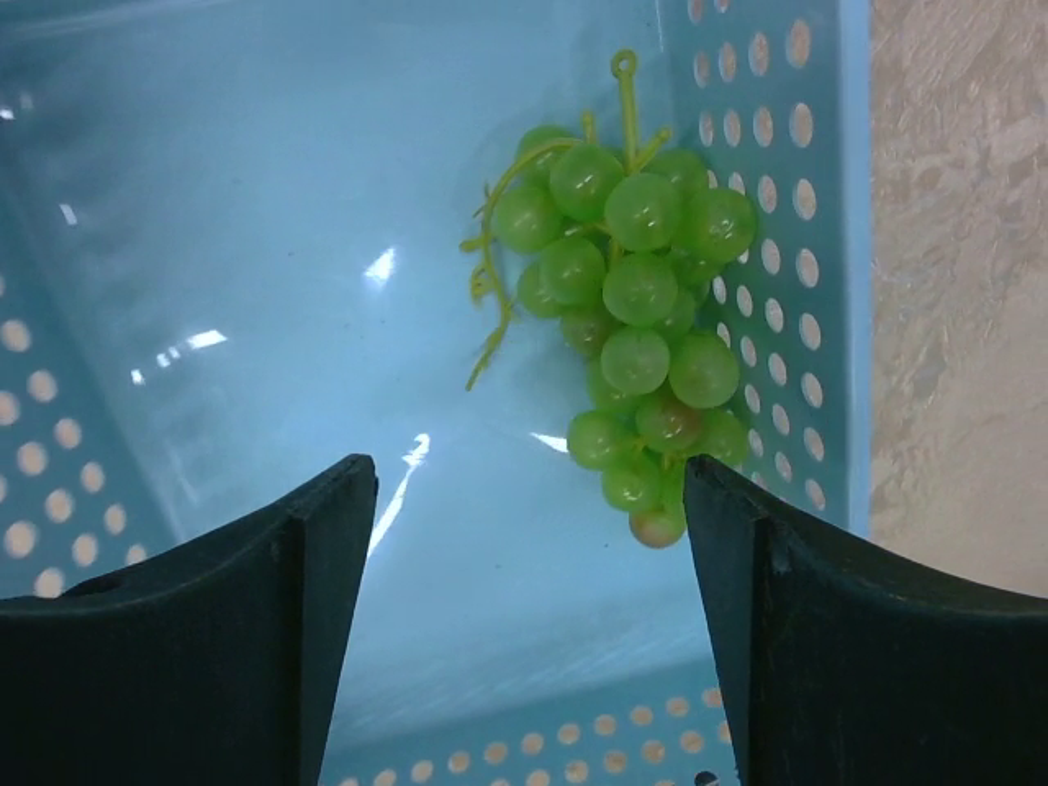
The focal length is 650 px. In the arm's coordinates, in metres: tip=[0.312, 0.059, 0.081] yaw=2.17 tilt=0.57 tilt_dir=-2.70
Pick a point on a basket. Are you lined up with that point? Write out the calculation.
Basket: pixel (241, 184)
Spot straight below the gripper: (511, 382)
Error right in the picture ≈ -0.076 m
Error up in the picture ≈ 0.063 m
Picture right, in the arm's axes = (cos(yaw), sin(yaw)) = (cos(2.17), sin(2.17)) = (-0.564, 0.826)
Picture up, in the arm's axes = (-sin(yaw), cos(yaw)) = (-0.826, -0.564)
Move = error right · picture right + error up · picture up = -0.076 · (-0.564, 0.826) + 0.063 · (-0.826, -0.564) = (-0.009, -0.098) m
New position = tip + move = (0.312, 0.059) + (-0.009, -0.098) = (0.303, -0.039) m
Distance to move = √((-0.009)² + (-0.098)²) = 0.098 m
Lined up (within 0.02 m)? 0.098 ≥ 0.02, so no
